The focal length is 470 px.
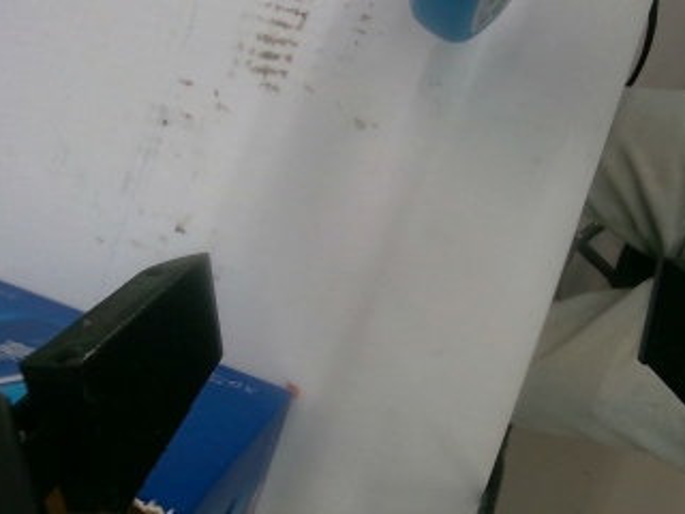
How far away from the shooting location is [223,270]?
0.330 meters

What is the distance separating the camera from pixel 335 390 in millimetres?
319

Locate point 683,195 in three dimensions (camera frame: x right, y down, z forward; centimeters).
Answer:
(32.8, -5.9, 41.7)

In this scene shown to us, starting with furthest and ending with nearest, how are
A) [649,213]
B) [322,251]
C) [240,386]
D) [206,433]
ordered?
1. [649,213]
2. [322,251]
3. [240,386]
4. [206,433]

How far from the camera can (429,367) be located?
31.2 centimetres

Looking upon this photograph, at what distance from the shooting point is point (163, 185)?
13.22 inches

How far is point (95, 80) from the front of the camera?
343 mm

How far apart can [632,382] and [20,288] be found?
0.509 m

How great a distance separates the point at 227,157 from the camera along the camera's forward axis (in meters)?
0.331

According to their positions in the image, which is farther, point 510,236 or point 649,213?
point 649,213

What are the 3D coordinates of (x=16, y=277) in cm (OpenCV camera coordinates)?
(-22.9, 1.4, 34.7)

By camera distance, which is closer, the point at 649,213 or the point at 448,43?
the point at 448,43

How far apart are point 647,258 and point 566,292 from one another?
384 millimetres

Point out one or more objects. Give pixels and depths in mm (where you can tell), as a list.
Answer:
- white sheet [358, 215]: 320 mm
- bottle [454, 11]
- blue box [227, 427]: 243 mm

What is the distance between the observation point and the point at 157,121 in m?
0.337

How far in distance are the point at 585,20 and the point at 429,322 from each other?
23.4 cm

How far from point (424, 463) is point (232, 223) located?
0.211 metres

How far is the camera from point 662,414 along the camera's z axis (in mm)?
403
